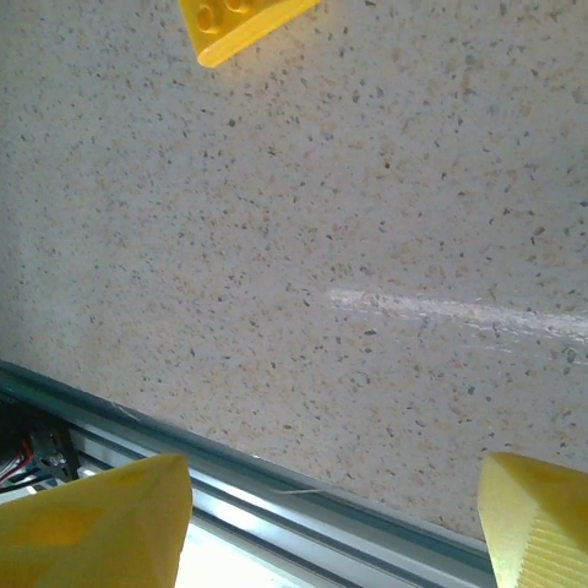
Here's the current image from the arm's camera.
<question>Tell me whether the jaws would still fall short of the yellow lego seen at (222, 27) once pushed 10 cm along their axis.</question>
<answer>Yes</answer>
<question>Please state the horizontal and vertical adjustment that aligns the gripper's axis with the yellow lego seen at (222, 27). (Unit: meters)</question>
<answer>Left 0.040 m and up 0.084 m</answer>
